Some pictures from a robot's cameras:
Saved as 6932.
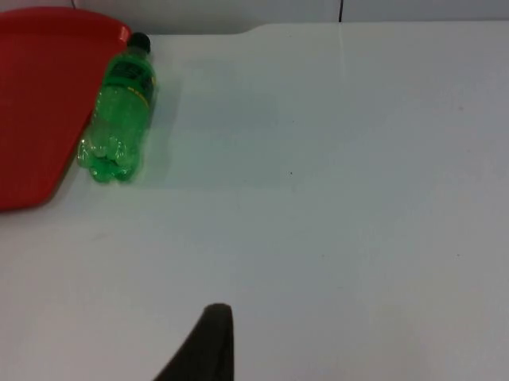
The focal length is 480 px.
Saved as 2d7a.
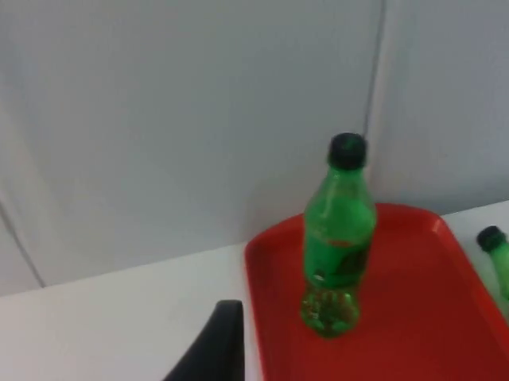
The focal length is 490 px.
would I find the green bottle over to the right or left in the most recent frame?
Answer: right
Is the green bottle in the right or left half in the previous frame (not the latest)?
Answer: left
